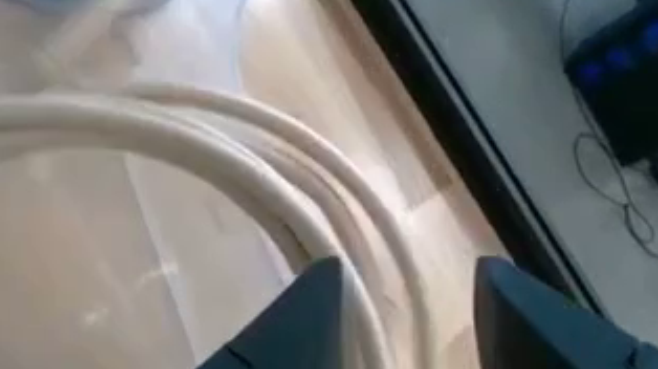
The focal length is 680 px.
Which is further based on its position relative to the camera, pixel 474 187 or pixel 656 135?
pixel 656 135

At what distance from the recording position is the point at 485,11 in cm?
230.9

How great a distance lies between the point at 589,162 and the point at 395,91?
2.137m

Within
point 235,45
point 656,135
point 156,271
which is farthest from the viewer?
point 656,135

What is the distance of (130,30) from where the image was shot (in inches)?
9.89

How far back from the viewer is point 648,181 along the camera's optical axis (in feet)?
8.240

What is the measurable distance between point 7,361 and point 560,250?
0.833ft

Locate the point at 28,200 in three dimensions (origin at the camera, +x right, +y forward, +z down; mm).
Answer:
(-87, 202, 5)

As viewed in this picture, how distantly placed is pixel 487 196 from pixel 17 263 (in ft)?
0.716

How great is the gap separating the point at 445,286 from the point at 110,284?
14.7 centimetres

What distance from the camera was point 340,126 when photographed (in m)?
0.299

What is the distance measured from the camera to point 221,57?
0.273 metres

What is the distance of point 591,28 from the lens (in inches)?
105.74

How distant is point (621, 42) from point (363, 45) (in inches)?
90.62

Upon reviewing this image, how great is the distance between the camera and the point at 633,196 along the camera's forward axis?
7.786 feet

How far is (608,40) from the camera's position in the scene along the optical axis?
2.381 metres

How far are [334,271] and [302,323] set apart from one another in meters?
0.021

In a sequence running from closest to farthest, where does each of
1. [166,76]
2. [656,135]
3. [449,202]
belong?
1. [166,76]
2. [449,202]
3. [656,135]

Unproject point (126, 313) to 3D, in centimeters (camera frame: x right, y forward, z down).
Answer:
(-5.9, 20.5, 3.8)

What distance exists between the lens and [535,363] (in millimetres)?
84

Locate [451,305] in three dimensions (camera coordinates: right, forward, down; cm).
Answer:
(5.3, 29.2, 5.2)

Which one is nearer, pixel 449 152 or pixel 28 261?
pixel 28 261
